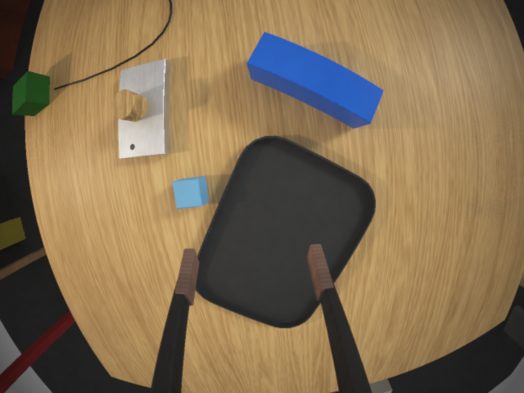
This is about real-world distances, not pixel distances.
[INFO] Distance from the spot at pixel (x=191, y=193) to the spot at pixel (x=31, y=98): 32 cm
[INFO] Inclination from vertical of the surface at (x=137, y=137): 90 deg
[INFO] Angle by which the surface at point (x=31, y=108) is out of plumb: 0 deg
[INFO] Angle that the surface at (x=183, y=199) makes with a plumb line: 90 deg
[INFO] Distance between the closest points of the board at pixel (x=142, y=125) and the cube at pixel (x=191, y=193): 3 cm
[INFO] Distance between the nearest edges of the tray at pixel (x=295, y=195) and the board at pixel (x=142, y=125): 8 cm
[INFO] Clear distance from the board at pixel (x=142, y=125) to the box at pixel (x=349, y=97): 10 cm
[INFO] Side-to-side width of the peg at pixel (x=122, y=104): 3 cm
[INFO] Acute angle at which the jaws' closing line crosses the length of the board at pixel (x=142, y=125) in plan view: 89 deg
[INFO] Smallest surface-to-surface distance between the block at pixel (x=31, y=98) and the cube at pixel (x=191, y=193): 29 cm
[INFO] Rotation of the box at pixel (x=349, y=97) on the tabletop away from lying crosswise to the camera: 25 deg
